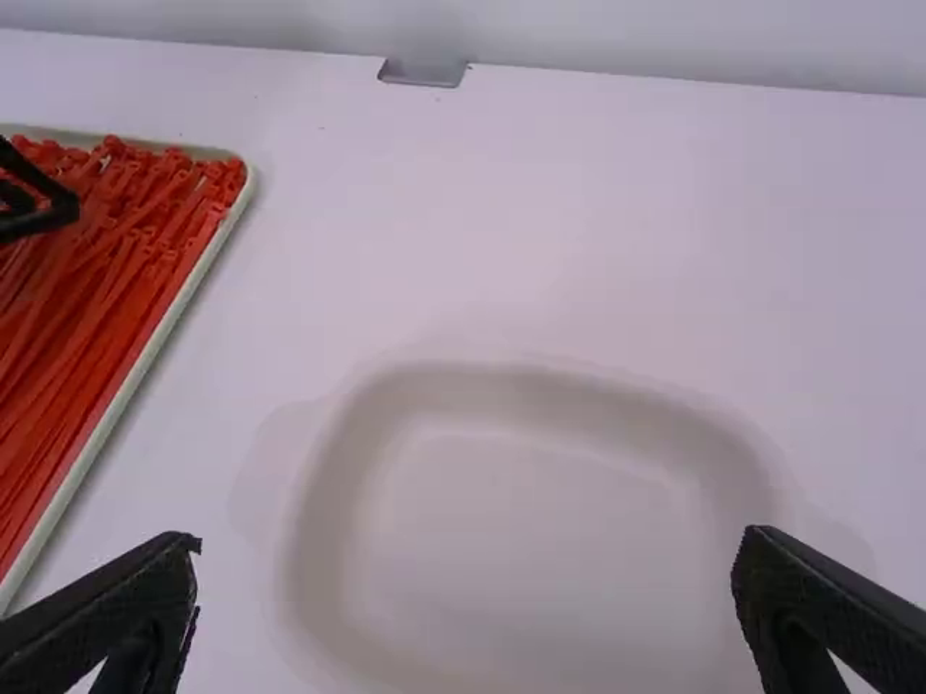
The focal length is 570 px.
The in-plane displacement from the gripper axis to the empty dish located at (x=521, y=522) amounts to 1 inch to the right and 4 inches down.
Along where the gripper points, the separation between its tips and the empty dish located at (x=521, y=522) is 5 inches.
